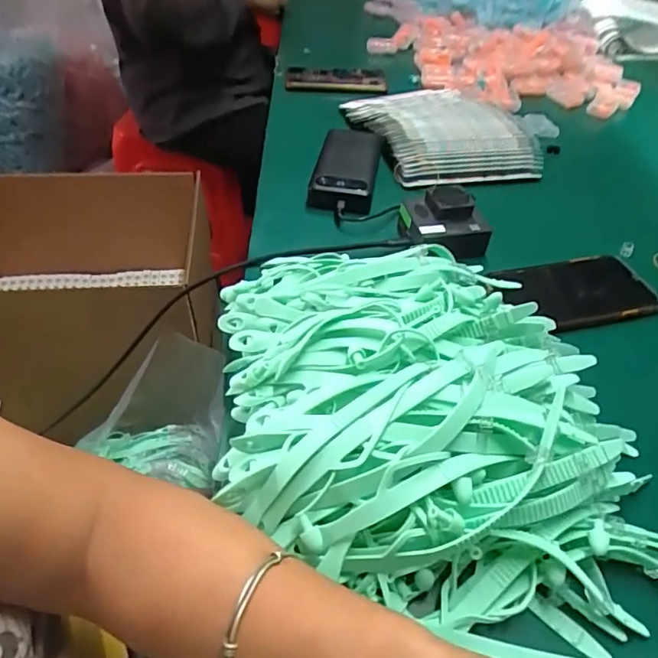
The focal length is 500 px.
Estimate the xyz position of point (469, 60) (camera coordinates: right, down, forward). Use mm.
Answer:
(221, -423, 784)

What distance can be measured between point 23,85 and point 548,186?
6.185 feet

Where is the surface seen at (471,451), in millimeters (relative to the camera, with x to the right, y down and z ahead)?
(85, 72, 296)

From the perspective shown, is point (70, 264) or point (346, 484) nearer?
point (346, 484)

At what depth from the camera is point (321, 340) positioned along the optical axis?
35.3cm

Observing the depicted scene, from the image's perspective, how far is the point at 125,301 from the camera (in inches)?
31.50

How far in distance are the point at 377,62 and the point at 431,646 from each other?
2.952 feet

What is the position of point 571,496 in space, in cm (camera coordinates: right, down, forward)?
(14.2, 9.8, 29.1)

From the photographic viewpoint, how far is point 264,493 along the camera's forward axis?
0.980 ft

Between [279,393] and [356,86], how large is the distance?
0.597 meters

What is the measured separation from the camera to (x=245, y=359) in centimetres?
37.1

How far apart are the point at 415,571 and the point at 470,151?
488 mm

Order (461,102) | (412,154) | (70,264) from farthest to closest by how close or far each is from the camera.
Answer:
(70,264)
(461,102)
(412,154)

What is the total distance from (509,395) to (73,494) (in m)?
0.255

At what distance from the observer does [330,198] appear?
549 millimetres

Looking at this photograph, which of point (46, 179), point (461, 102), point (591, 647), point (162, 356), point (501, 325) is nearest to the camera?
point (591, 647)

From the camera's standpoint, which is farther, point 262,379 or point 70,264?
point 70,264

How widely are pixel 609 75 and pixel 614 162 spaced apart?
0.698 feet

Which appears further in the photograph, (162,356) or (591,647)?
(162,356)

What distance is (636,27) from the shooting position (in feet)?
2.873

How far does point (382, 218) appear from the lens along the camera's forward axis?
1.752 ft

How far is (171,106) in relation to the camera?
39.93 inches

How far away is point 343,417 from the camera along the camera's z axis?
299 mm
